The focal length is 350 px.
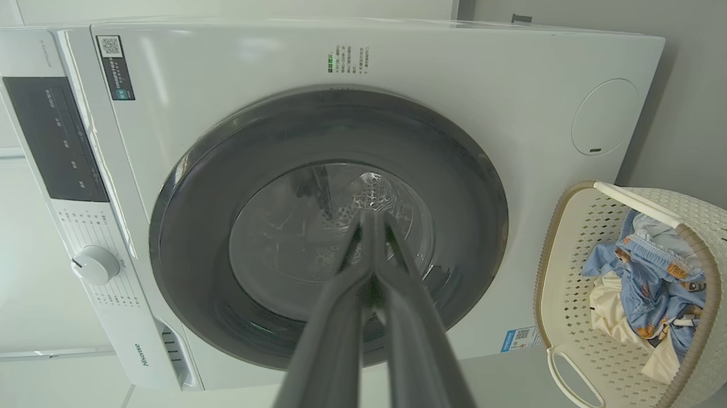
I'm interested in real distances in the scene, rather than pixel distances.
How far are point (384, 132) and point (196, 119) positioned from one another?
209 mm

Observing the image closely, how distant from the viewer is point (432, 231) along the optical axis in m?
0.505

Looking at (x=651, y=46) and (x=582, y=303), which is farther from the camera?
(x=582, y=303)

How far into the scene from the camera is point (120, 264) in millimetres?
462

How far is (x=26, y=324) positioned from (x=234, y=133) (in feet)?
4.626

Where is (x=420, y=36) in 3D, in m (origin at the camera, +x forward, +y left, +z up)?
(0.372, -0.062, 0.184)

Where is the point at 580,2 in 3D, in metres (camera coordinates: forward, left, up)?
(0.599, -0.390, 0.364)

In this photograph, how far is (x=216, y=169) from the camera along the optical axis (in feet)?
1.250

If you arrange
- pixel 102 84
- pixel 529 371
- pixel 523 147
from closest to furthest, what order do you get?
pixel 102 84 → pixel 523 147 → pixel 529 371

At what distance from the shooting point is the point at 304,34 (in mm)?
352

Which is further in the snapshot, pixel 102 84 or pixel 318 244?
pixel 318 244

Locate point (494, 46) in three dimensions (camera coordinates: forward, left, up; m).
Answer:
(0.390, -0.150, 0.183)

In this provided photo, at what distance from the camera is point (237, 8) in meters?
0.852

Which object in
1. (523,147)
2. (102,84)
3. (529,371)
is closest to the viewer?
(102,84)

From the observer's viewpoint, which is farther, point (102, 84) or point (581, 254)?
point (581, 254)

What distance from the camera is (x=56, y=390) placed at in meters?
1.146

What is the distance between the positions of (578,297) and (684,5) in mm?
430

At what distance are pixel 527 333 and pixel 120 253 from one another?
688mm

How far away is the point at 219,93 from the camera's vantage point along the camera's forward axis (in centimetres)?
36.7

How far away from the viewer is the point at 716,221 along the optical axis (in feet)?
1.142

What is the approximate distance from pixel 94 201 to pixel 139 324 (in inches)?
8.31

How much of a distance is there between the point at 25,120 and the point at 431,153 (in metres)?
0.457

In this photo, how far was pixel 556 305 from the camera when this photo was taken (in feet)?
1.797
